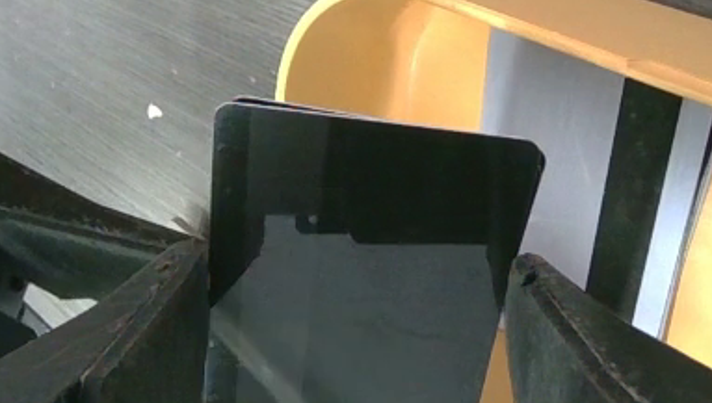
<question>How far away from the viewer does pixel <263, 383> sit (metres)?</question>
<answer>0.155 metres.</answer>
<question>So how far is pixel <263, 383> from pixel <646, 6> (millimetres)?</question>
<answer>About 105 millimetres apart.</answer>
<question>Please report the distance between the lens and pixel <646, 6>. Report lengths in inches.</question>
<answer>Its depth is about 6.1 inches.</answer>
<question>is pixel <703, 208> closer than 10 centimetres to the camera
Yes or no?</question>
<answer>No</answer>
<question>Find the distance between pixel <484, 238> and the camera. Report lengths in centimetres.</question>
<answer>Approximately 13.7 centimetres.</answer>
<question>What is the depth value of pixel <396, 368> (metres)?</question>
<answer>About 0.152 metres.</answer>
